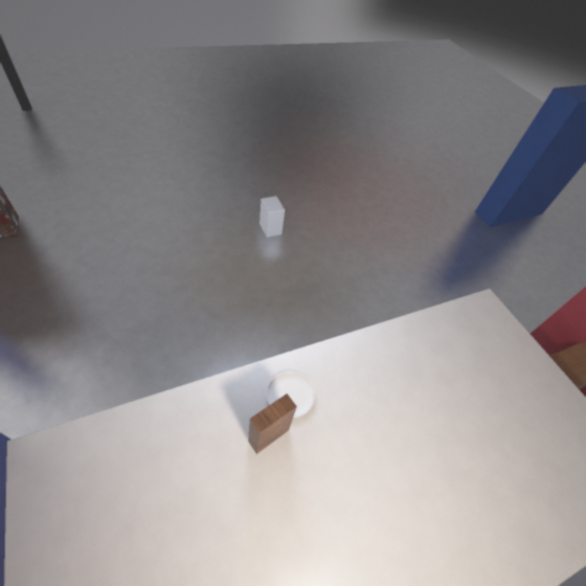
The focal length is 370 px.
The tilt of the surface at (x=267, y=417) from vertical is 90°.
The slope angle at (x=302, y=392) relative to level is 2°.
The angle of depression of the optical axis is 52°.
